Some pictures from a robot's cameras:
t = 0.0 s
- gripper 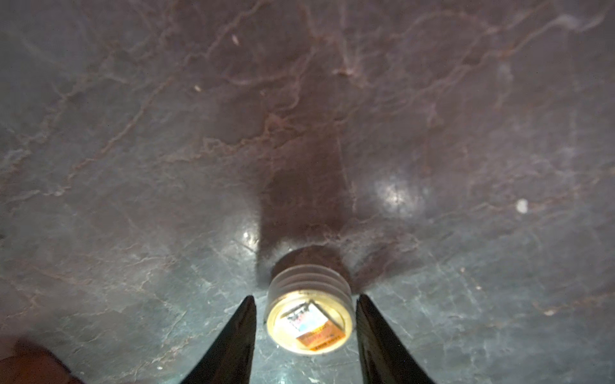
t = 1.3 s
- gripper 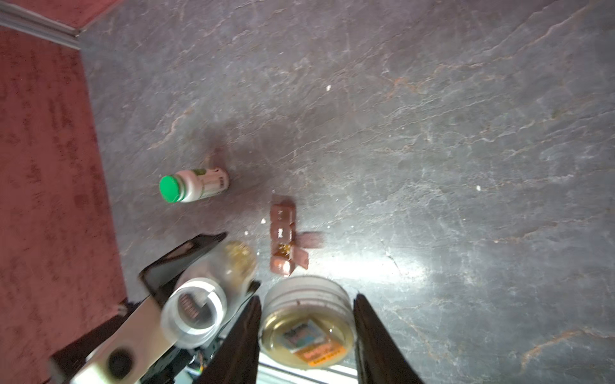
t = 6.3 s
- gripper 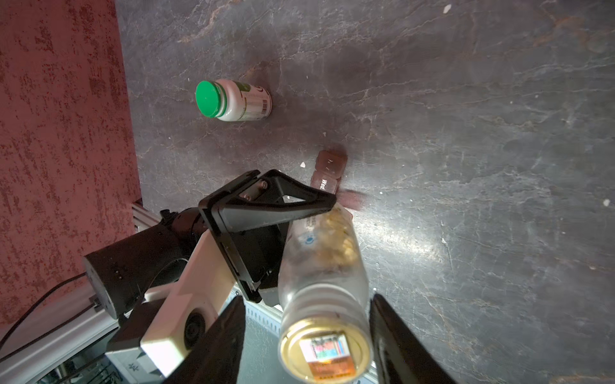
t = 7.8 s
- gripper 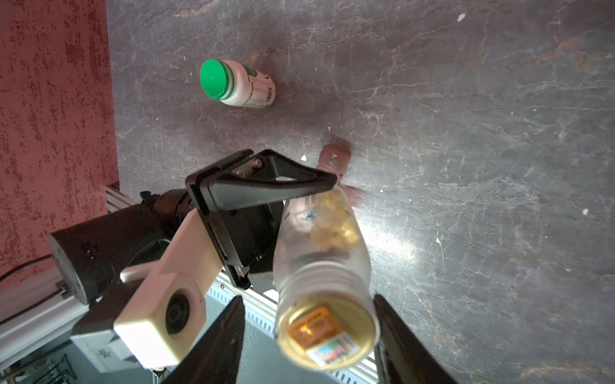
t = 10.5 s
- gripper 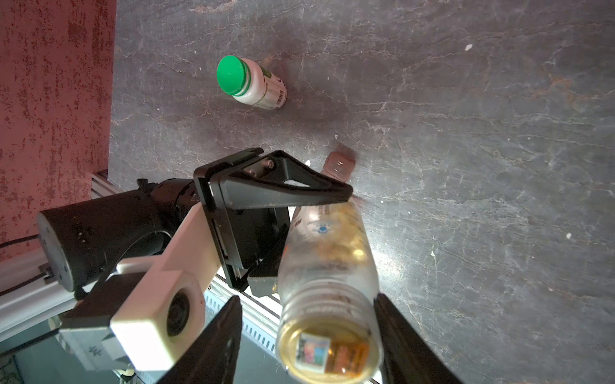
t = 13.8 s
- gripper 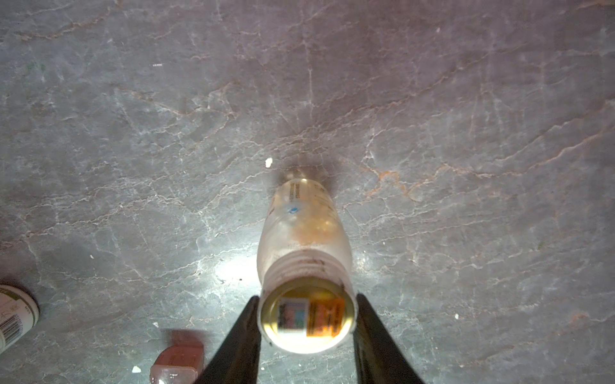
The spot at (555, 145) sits 177 mm from the camera.
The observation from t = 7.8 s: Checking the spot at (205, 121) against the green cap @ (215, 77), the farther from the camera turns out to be the spot at (205, 121).
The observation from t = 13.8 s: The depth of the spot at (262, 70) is 155 mm.
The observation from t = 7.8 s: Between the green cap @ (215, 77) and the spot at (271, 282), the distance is 220 mm.
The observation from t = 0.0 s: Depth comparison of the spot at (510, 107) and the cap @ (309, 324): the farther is the cap @ (309, 324).
